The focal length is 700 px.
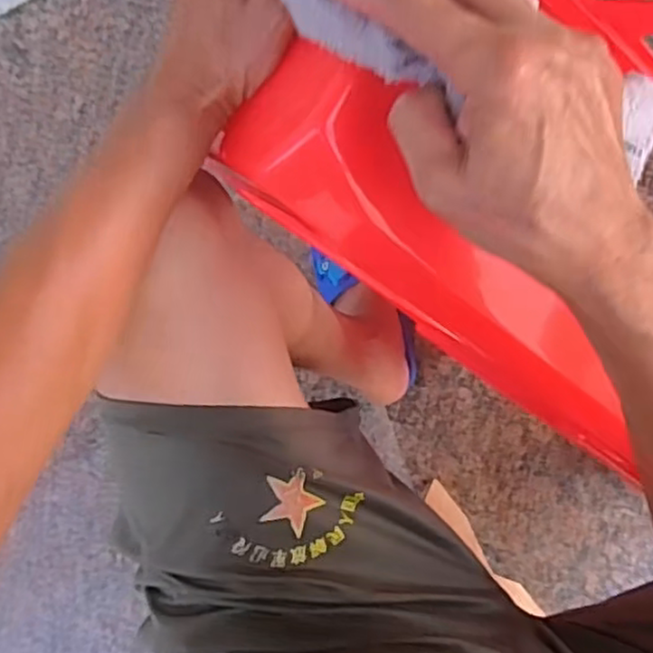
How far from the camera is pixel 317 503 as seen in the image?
49.9cm

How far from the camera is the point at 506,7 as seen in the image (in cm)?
26.4

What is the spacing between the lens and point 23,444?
0.35 meters

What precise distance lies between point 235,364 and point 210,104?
6.42 inches

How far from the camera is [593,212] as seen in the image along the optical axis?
0.27m

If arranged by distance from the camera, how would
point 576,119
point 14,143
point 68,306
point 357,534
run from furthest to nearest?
point 14,143 > point 357,534 > point 68,306 > point 576,119

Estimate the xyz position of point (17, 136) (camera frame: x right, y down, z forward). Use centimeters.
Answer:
(-42.8, -26.9, 100.4)

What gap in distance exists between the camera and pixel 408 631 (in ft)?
1.62

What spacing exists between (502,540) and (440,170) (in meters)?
0.67

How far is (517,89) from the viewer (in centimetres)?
25.3

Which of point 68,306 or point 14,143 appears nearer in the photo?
point 68,306

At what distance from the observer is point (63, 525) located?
0.98 m

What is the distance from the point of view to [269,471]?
0.47 metres

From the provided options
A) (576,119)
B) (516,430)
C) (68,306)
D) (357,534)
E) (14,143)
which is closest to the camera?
(576,119)

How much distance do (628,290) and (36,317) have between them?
0.875ft

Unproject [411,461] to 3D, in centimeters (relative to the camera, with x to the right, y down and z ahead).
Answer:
(10.9, 16.6, 87.3)

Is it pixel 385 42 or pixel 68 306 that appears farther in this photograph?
pixel 68 306

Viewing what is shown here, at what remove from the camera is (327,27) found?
0.30m

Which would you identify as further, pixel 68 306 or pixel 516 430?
pixel 516 430

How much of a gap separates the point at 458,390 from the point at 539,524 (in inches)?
7.28

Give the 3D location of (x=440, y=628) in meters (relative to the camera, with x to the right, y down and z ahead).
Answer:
(0.083, 0.211, 0.499)

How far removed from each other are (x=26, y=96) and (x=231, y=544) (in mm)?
789

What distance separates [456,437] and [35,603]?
24.09 inches
